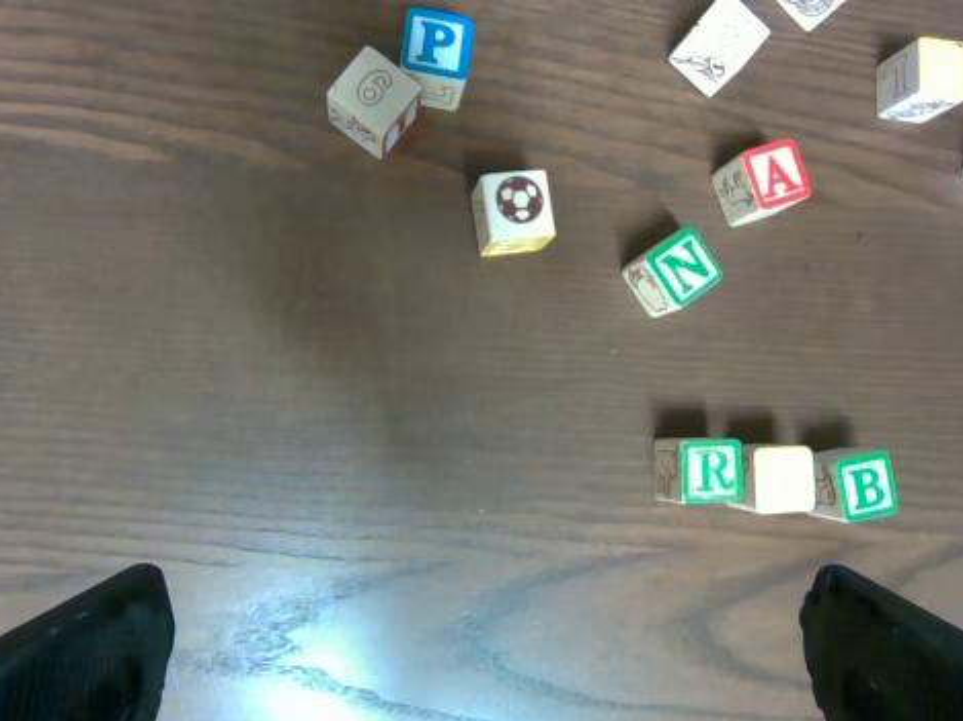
### If the green-lettered cube at x=674, y=274 and the block at x=438, y=31 swapped places, which one would move rightward in the picture, the green-lettered cube at x=674, y=274 or the block at x=438, y=31?
the block

### With x increasing rightward in the image, would sorting the list [the block at x=438, y=31, the green-lettered cube at x=674, y=274] by descending x leave it unchanged?
no

